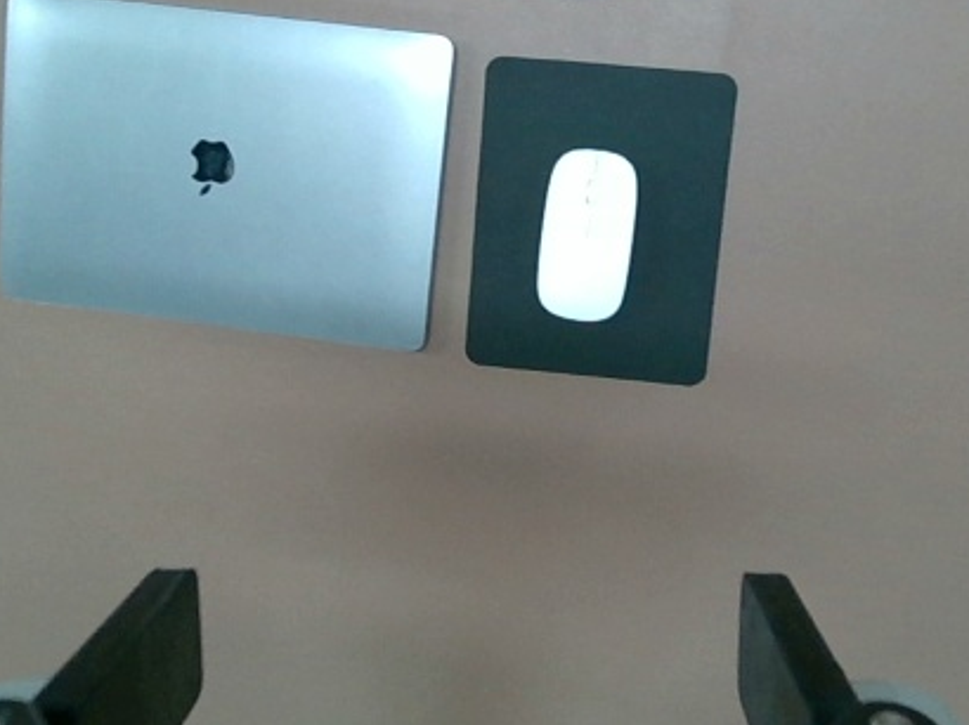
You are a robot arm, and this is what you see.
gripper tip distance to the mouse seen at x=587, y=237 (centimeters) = 44.9
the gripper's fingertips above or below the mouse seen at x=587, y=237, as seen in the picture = below
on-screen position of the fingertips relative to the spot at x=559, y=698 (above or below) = above
